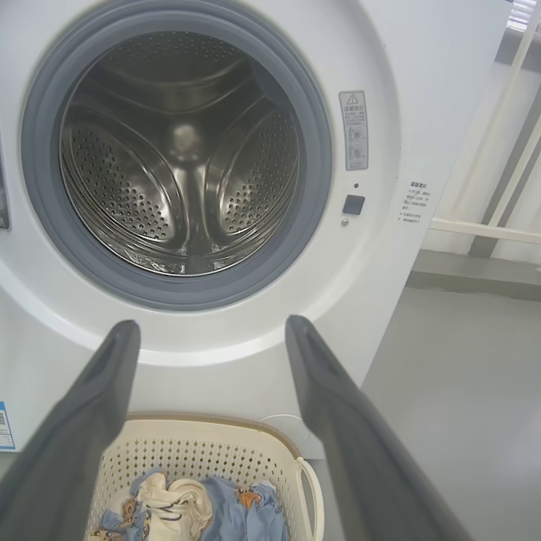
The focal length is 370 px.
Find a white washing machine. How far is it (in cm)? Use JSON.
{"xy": [190, 156], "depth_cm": 72.5}
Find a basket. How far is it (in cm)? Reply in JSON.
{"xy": [237, 451], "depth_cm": 56.1}
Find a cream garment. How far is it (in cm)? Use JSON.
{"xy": [180, 506], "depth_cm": 47.4}
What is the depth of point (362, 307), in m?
0.487
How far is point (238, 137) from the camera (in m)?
0.715
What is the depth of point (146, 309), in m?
0.486
